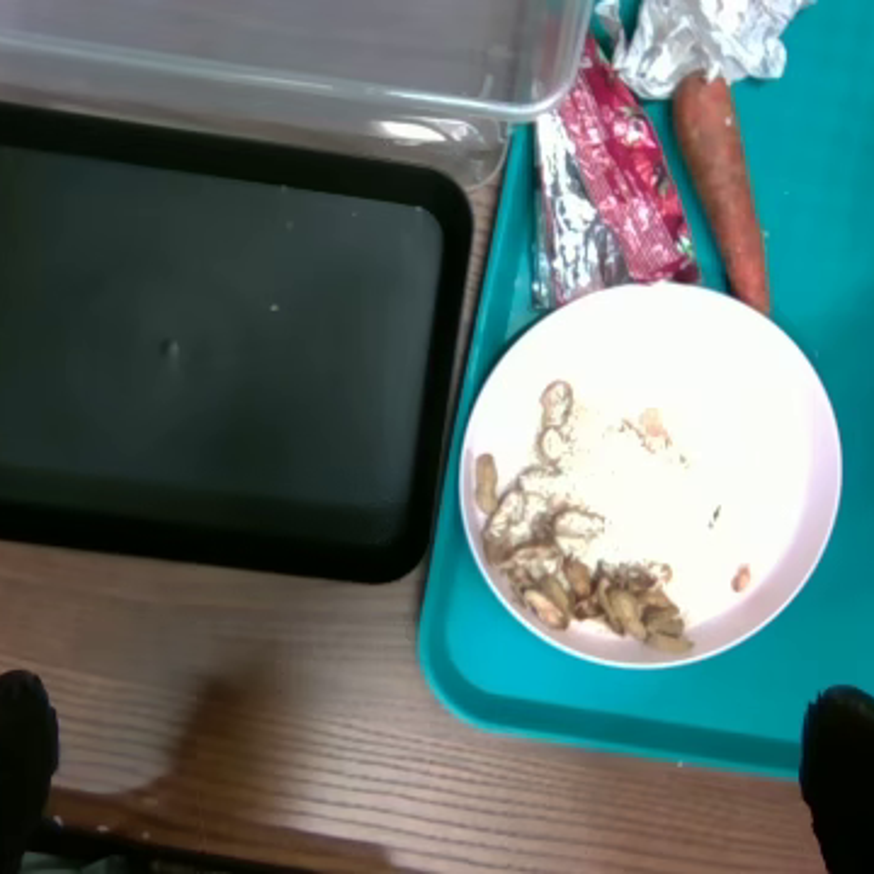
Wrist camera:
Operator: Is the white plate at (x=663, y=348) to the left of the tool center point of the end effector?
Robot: No.
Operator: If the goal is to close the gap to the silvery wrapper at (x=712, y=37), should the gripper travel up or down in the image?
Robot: Up.
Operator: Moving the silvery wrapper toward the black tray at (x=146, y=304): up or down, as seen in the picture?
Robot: Down.
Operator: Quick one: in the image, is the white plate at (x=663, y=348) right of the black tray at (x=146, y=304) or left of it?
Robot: Right.
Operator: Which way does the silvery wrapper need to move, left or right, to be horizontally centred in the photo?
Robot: Left.
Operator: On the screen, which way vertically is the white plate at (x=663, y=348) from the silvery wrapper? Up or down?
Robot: Down.
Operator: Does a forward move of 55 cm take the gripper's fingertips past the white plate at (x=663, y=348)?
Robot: Yes.
